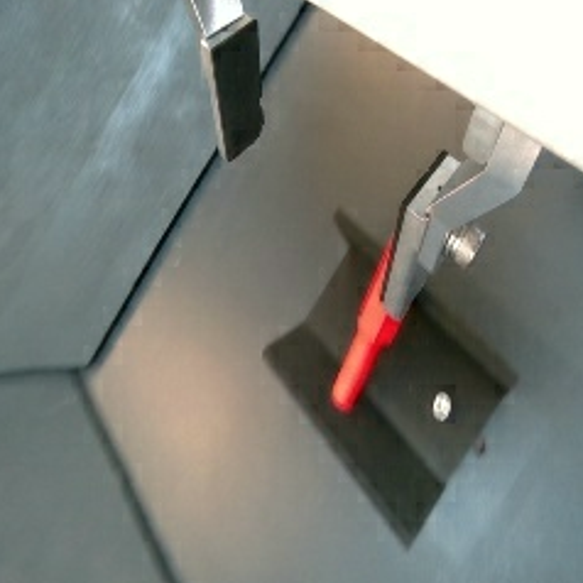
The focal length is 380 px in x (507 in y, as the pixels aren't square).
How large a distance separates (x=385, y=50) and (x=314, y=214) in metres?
0.114

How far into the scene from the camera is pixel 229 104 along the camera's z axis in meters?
0.151

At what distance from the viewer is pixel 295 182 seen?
0.309 metres

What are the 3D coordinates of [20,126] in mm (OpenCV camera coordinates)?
(-221, -102, 308)

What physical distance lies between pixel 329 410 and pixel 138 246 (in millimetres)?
211

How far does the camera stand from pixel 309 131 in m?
0.313

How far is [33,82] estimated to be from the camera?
0.305 m

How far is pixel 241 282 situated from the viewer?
0.311 metres

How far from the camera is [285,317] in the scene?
0.952 feet

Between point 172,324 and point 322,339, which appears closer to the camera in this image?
point 322,339

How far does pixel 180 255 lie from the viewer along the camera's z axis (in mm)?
342

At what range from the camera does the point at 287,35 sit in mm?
341

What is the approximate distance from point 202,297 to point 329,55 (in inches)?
7.39

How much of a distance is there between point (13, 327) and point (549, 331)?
411 millimetres

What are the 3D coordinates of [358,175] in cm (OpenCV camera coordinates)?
(5.1, -6.6, 28.9)

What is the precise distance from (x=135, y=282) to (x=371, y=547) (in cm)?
26.1

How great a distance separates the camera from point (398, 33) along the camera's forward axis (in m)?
0.065

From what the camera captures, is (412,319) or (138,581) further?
(138,581)

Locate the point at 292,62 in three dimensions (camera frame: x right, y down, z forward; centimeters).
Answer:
(0.1, -15.1, 33.3)

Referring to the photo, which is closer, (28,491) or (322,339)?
(322,339)

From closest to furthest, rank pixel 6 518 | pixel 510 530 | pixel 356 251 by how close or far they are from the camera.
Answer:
1. pixel 510 530
2. pixel 356 251
3. pixel 6 518

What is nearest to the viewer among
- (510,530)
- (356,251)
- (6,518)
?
(510,530)

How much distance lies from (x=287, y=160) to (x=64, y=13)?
0.649 ft
